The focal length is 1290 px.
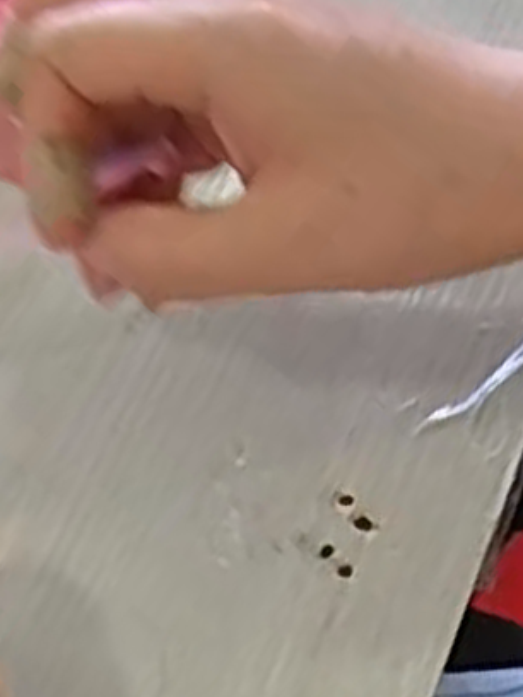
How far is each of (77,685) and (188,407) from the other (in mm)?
72

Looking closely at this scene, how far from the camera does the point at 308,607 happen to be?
0.30 metres

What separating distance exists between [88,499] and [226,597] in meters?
0.04

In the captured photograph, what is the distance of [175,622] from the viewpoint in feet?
0.99

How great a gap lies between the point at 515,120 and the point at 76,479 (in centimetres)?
13.9

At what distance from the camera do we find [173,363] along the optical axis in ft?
1.08

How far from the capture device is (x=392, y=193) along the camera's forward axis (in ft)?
0.81

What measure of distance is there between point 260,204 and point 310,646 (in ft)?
0.35

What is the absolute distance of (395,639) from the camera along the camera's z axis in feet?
0.98

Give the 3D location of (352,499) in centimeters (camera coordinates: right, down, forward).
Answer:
(2.1, 3.6, 31.2)

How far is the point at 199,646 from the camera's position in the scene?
29.8 cm

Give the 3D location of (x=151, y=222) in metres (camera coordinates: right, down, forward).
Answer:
(-0.022, -0.025, 0.260)

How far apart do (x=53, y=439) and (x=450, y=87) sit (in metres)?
0.14

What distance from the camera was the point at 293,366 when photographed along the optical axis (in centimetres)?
32.8

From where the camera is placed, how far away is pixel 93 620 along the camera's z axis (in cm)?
30.2

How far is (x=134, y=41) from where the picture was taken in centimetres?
25.0

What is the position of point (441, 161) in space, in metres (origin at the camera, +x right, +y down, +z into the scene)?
(0.034, -0.036, 0.247)
